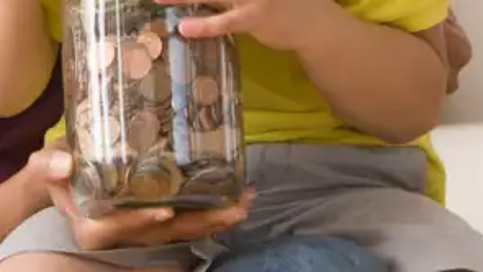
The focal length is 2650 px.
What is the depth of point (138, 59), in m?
1.56
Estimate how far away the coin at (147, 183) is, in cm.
157.5
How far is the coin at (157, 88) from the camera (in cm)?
156.3
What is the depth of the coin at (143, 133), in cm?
156.5
